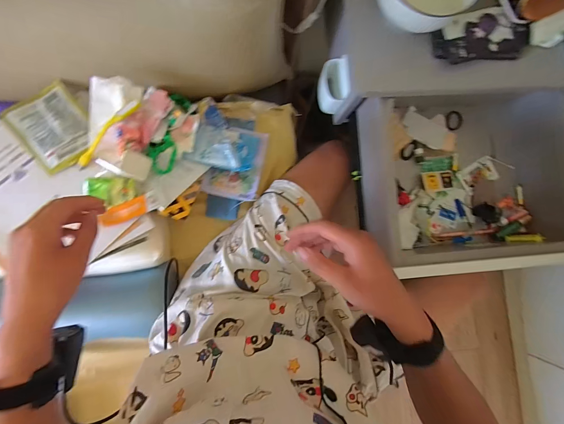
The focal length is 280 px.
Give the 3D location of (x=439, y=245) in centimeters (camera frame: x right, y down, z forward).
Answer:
(33.4, 7.2, 60.1)

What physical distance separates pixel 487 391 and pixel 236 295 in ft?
4.448

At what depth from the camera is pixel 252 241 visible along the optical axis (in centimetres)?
52.3

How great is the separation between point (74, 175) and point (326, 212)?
1.520 feet

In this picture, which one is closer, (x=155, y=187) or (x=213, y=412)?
(x=213, y=412)

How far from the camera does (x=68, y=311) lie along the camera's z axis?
0.438 metres

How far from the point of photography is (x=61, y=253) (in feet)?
0.988

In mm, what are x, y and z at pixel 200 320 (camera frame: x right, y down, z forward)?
(-126, 167, 436)

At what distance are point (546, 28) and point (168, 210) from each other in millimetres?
702

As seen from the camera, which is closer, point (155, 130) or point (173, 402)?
point (173, 402)

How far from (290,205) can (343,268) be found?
0.820 feet

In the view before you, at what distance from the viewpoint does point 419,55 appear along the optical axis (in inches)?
19.08

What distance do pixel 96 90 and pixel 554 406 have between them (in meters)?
1.694

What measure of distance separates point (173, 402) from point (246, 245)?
26.1cm

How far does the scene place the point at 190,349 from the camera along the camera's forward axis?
1.181ft

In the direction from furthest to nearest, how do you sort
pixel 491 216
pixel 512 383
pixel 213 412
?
pixel 512 383, pixel 491 216, pixel 213 412

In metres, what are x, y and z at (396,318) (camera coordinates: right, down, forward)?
(0.125, 0.116, 0.310)

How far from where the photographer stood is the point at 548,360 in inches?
40.80

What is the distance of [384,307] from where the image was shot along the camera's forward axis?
308 mm

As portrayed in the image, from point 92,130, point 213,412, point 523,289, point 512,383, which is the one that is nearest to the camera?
point 213,412

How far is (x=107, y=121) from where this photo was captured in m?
0.498

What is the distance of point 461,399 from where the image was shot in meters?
0.336

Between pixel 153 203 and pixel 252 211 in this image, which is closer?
pixel 153 203
